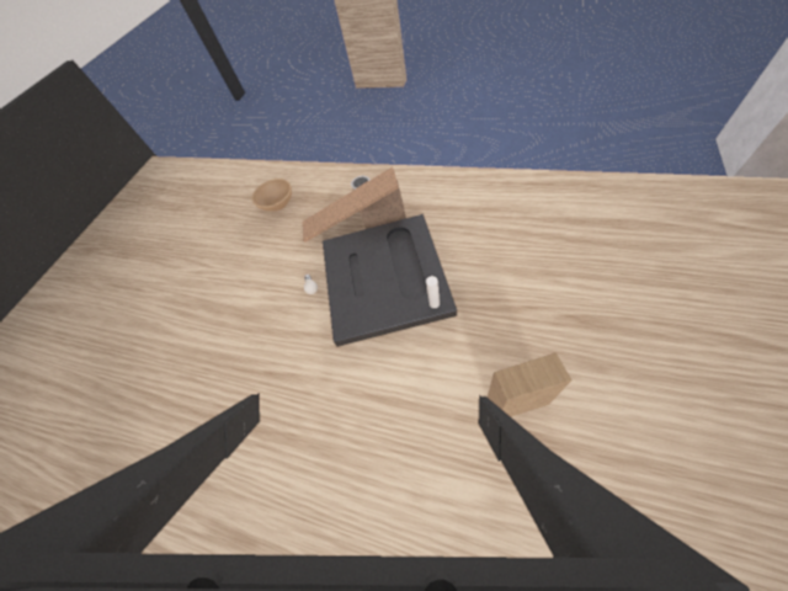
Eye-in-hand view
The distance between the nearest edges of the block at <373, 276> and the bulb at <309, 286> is 19 mm.
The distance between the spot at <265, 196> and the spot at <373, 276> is 342 mm.
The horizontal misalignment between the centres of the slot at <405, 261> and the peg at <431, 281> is 96 mm.
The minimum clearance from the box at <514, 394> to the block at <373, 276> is 126 mm.
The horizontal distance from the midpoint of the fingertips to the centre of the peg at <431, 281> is 224 mm.
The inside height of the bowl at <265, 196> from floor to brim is 30 mm.
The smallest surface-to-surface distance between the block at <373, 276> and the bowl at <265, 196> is 136 mm.
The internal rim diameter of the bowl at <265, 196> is 78 mm.
